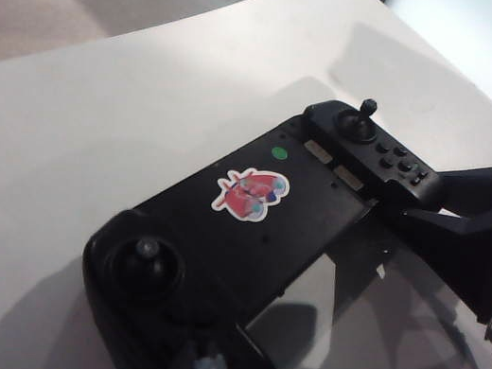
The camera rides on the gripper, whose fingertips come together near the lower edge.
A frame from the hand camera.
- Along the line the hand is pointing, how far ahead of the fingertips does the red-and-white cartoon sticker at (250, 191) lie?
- approximately 14.5 cm
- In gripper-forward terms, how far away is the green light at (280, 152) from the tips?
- approximately 17.9 cm
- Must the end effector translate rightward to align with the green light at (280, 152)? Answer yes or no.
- yes
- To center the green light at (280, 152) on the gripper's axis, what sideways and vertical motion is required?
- right by 3.2 cm / down by 3.1 cm
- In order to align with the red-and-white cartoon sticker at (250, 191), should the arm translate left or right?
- right
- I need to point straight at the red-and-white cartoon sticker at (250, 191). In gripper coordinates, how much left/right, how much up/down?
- right by 1.3 cm / down by 4.0 cm
